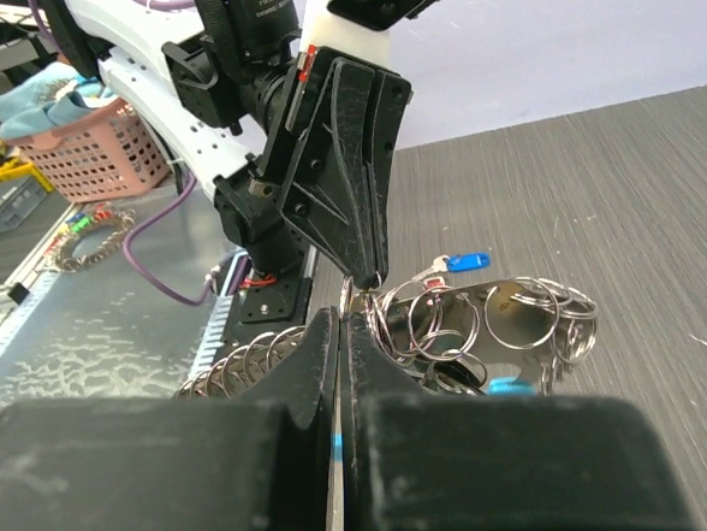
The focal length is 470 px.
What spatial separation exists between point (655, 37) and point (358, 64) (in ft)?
2.10

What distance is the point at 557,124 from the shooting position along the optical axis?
0.70m

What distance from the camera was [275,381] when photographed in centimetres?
8.8

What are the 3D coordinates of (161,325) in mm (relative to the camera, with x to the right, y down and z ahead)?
(-249, 78, 609)

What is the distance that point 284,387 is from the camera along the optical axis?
0.09 m

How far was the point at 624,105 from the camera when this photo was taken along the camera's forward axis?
68.8 cm

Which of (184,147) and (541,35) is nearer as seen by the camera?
(184,147)

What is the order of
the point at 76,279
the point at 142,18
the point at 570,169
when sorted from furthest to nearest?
the point at 76,279 > the point at 570,169 > the point at 142,18

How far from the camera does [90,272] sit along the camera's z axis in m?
0.76

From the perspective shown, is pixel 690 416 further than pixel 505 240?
No

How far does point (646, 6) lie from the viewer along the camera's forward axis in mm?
651

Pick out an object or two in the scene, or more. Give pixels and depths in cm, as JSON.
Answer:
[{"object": "blue-tagged key", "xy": [464, 261], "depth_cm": 54.1}]

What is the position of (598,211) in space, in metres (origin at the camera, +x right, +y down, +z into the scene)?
(0.283, -0.063, 0.547)

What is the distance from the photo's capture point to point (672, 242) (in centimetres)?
48.4

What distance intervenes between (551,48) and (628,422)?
0.79m

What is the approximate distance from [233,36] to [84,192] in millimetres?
756

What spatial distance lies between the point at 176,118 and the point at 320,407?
502 mm

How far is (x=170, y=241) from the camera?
75.8 cm
